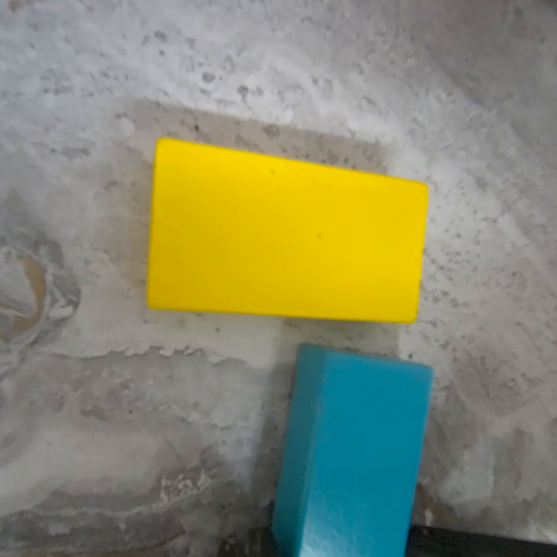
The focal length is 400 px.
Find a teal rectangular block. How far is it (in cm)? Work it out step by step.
Pixel: (351, 422)
Endpoints: (276, 501), (409, 522)
Span in the image = sqrt((409 - 276)**2 + (522 - 501)**2) = 135 px
Real span ~ 3.0 cm
Depth = focal length * real span / span in the image = 400 * 3.0 / 135 = 8.9 cm
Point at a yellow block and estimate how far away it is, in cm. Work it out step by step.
Pixel: (279, 237)
Endpoints: (151, 222), (422, 242)
Span in the image = sqrt((422 - 151)**2 + (242 - 222)**2) = 272 px
Real span ~ 5.7 cm
Depth = focal length * real span / span in the image = 400 * 5.7 / 272 = 8.4 cm
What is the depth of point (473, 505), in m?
0.119
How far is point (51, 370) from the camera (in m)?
0.085
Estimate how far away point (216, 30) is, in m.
0.088
